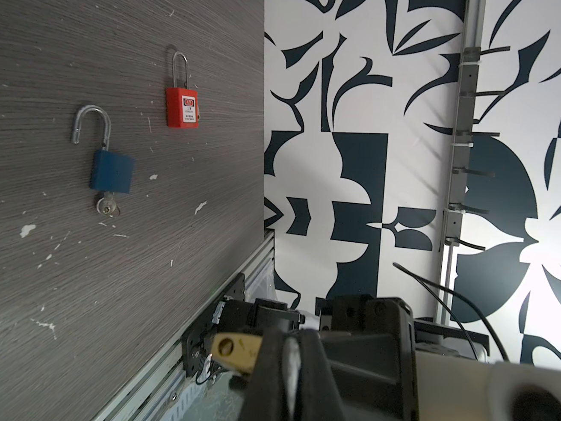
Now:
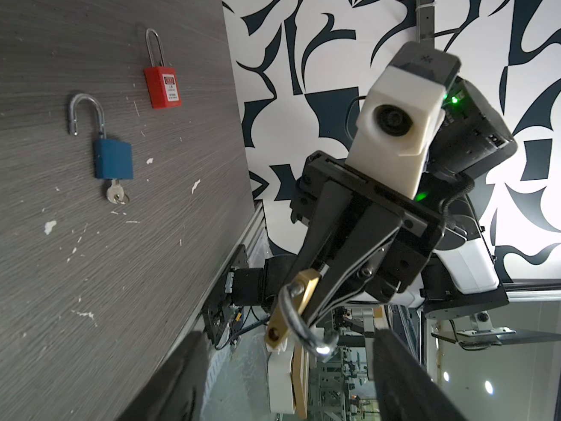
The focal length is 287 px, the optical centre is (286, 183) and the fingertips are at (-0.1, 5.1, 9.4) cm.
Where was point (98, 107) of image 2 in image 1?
[107, 120]
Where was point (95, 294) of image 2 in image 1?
[62, 305]
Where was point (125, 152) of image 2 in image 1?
[126, 165]
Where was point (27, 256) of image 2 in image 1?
out of view
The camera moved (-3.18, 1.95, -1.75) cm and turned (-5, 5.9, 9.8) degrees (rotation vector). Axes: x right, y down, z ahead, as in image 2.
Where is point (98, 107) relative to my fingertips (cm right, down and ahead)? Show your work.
Same point in image 1: (107, 120)
Lens distortion: small
With the camera's turn undone = (107, 120) rotated by (5, -5.9, -9.8) degrees = (47, 125)
Parallax in x = 47 − 98 = -51 px
Pixels from centre = 47 − 286 = -239 px
Depth = (focal length × move right − pixels from centre × move ahead) / parallax = (287 × (-3.18) − (-239) × (-1.75)) / (-51) = (-912.66 − 418.25) / (-51) = -1330.91 / (-51) = 26.1 cm
Right of the camera ≈ -17.2 cm
Down from the camera ≈ -6.5 cm
From the fingertips = (right, down, depth) − fingertips = (-17.2, -6.5, 26.1) − (-0.1, 5.1, 9.4) = (-17.1, -11.6, 16.7) cm
Would the fingertips close on that exact spot? no
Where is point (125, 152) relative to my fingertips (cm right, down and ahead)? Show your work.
Same point in image 1: (126, 165)
Lens distortion: small
With the camera's turn undone = (126, 165) rotated by (5, -5.9, -9.8) degrees = (81, 170)
Parallax in x = 81 − 125 = -44 px
Pixels from centre = 81 − 286 = -205 px
Depth = (focal length × move right − pixels from centre × move ahead) / parallax = (287 × (-3.18) − (-205) × (-1.75)) / (-44) = (-912.66 − 358.75) / (-44) = -1271.41 / (-44) = 28.9 cm
Right of the camera = (x − centre x) × depth / focal length = (125 − 286) × 28.9 / 287 = -16.2 cm
Down from the camera = (y − centre y) × depth / focal length = (152 − 183) × 28.9 / 287 = -3.1 cm
From the fingertips = (right, down, depth) − fingertips = (-16.2, -3.1, 28.9) − (-0.1, 5.1, 9.4) = (-16.1, -8.2, 19.5) cm
Would the fingertips close on that exact spot? no
